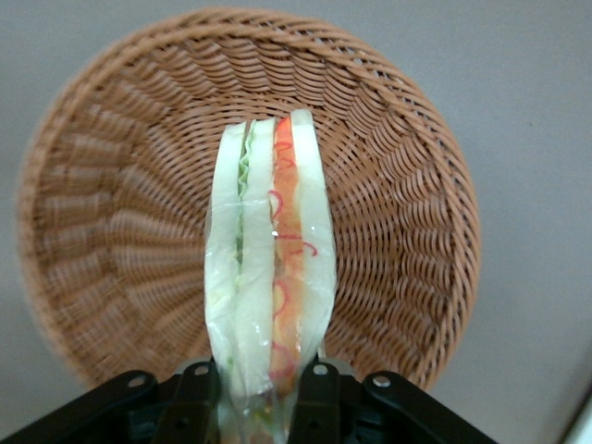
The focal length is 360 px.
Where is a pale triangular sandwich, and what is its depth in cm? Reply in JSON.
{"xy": [269, 269], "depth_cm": 13.9}
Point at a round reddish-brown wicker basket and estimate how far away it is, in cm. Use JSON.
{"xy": [111, 231], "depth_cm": 26.9}
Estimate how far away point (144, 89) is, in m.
0.224
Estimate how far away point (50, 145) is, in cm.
21.7
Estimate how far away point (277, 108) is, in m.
0.243
